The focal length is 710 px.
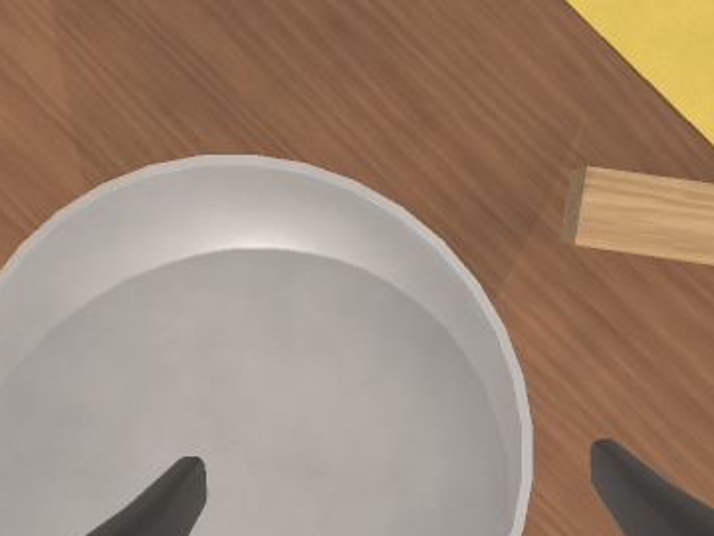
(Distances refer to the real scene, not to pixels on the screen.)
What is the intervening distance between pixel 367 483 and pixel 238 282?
0.090 m

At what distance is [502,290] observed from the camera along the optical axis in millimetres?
265

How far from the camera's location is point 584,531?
270 millimetres

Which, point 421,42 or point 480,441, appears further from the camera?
point 421,42

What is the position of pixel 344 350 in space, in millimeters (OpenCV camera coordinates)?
(-5, 31, 269)

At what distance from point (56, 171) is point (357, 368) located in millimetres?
138

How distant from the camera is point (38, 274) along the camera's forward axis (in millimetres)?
221

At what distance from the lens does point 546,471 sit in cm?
26.9

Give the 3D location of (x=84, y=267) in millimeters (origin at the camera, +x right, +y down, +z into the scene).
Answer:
(-88, 0, 235)

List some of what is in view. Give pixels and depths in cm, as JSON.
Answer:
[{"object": "block", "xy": [683, 219], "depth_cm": 23.0}, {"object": "bowl", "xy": [242, 374], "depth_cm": 27.4}]

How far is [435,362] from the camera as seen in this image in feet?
0.821

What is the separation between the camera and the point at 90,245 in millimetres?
228

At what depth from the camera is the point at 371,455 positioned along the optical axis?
0.884 ft

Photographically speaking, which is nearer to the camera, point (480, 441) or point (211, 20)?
point (480, 441)

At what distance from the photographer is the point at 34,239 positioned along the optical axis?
0.208 m

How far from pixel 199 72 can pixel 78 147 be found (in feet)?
0.180

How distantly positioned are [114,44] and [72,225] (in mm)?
93
